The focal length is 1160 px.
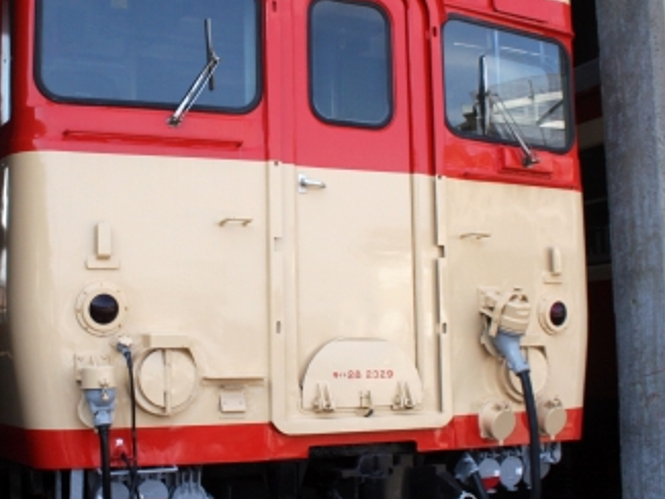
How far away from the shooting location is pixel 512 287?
18.9 feet

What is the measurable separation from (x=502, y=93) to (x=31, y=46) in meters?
2.46

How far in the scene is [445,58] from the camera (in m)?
5.77

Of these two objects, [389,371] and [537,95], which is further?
[537,95]

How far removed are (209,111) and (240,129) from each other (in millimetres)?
160

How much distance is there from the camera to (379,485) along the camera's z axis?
513 centimetres

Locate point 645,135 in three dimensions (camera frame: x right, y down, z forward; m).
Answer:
(1.63, -0.60, 6.21)

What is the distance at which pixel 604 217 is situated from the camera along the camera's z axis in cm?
874

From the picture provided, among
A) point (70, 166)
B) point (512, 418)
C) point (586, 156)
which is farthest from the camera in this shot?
point (586, 156)

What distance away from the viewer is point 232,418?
16.0ft

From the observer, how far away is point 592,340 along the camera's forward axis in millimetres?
8851

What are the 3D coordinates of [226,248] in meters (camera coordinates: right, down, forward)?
(-0.46, 0.00, 4.95)

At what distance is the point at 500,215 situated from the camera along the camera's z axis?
581cm

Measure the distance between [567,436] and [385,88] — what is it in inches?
76.3

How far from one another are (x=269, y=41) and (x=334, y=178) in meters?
0.69

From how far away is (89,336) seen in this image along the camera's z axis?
4583mm

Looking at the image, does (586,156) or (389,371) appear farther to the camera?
(586,156)

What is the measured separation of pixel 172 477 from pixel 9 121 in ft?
5.50

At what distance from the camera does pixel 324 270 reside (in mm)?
5176

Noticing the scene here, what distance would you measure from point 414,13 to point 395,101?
458 millimetres

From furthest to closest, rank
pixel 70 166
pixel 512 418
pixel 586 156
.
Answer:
pixel 586 156 → pixel 512 418 → pixel 70 166

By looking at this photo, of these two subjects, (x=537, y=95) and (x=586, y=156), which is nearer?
(x=537, y=95)

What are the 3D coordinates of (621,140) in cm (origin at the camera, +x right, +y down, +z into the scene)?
(155, -59, 639)
